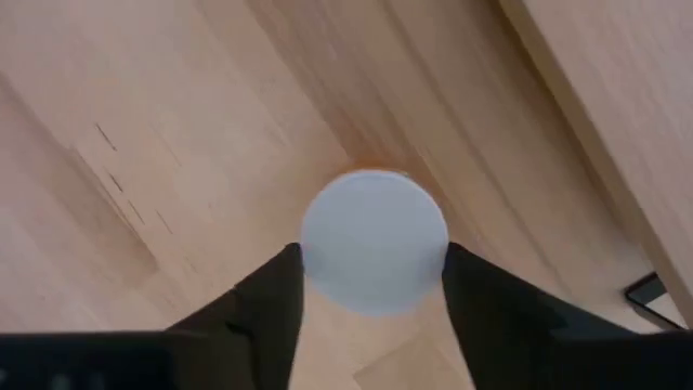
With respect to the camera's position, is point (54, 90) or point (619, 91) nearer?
point (619, 91)

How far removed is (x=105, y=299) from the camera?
18.3 cm

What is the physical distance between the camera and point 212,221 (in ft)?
0.571

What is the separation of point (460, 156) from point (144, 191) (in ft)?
0.504

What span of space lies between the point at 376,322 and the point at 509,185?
0.310 feet

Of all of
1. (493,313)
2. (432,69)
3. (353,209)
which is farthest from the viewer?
(432,69)

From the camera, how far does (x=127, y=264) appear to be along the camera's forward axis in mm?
179

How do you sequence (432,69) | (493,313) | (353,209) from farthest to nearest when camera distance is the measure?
1. (432,69)
2. (353,209)
3. (493,313)

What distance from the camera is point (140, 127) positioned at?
167 millimetres

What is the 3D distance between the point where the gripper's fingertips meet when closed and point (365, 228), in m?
0.011

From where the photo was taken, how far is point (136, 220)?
0.175 meters

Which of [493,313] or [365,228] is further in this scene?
[365,228]

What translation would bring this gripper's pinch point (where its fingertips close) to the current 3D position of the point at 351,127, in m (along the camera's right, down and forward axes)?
(-0.007, -0.051, 0.056)

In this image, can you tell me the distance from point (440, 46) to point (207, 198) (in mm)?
130

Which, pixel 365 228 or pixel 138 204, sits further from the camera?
pixel 138 204

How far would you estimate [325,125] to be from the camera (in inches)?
6.49

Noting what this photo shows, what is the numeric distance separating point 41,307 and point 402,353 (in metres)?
0.191

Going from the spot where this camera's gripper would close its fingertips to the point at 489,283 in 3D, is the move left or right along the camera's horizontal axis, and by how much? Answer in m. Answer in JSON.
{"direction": "right", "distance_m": 0.022}

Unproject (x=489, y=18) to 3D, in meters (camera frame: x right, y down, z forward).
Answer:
(0.065, -0.078, 0.154)

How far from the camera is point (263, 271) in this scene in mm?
84

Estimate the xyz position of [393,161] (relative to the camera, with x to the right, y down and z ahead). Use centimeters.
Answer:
(2.4, -1.7, 16.7)

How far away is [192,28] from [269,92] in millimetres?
44

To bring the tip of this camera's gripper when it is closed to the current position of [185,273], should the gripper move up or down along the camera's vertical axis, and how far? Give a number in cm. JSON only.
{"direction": "down", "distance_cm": 2.0}

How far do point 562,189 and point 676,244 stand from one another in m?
0.048

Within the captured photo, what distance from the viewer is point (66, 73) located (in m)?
0.163

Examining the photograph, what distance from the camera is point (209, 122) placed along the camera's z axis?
166 millimetres

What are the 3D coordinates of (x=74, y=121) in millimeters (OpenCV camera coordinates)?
(-128, -36, 167)
